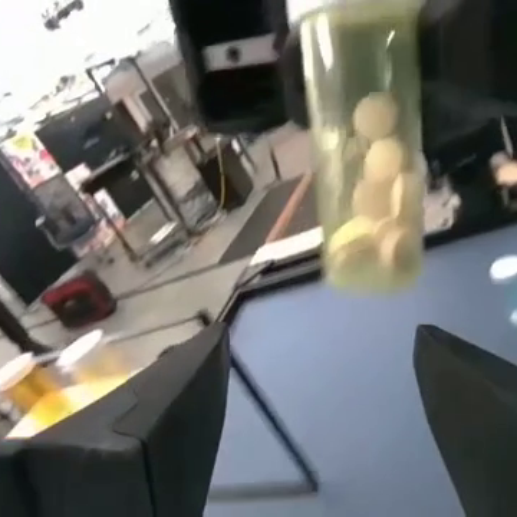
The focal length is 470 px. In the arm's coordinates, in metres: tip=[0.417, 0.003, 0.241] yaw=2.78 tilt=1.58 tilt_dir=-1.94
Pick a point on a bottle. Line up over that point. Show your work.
Bottle: at (371, 158)
Spot straight below the gripper: below the picture
Offset right in the picture: about 0.026 m
Offset up in the picture: about 0.005 m
Picture right, in the arm's axes = (cos(yaw), sin(yaw)) = (cos(2.78), sin(2.78)) = (-0.935, 0.354)
Picture up, in the arm's axes = (-sin(yaw), cos(yaw)) = (-0.354, -0.935)
Move = offset right * picture right + offset up * picture up = 0.026 * (-0.935, 0.354) + 0.005 * (-0.354, -0.935) = (-0.026, 0.005) m
Goal = tip + move = (0.417, 0.003) + (-0.026, 0.005) = (0.391, 0.008) m
Distance to move = sqrt((-0.026)^2 + 0.005^2) = 0.026 m
Lined up already (within 0.02 m)? 0.026 >= 0.02, so no
